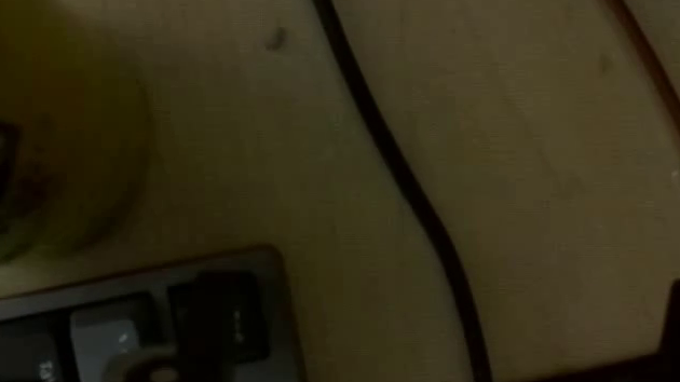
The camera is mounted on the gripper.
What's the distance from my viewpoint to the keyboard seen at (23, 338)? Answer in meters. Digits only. 0.170
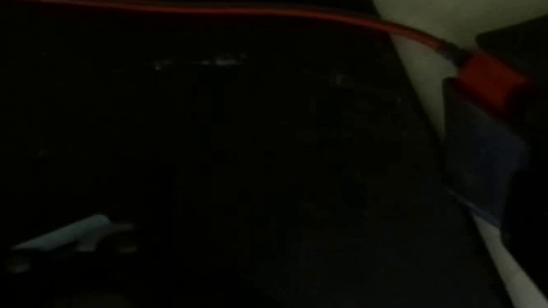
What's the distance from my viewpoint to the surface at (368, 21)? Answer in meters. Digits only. 0.175
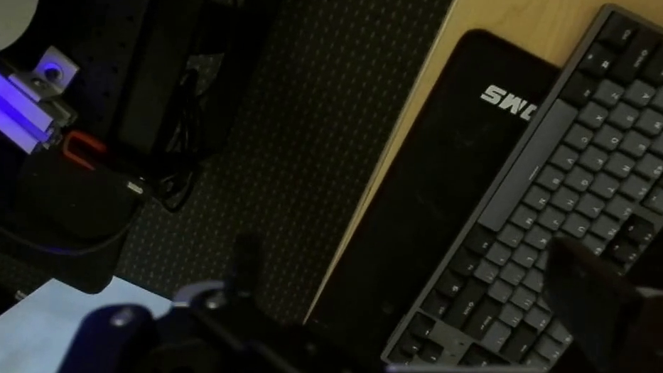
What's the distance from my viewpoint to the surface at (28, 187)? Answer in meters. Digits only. 0.546
